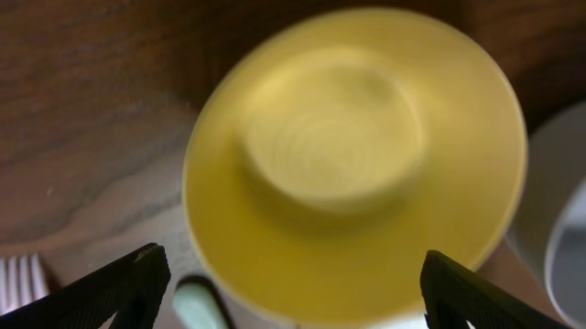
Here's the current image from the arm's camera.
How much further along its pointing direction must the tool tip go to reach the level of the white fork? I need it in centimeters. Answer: 4.0
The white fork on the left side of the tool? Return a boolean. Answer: True
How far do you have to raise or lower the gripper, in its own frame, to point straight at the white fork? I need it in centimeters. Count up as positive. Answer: -5.1
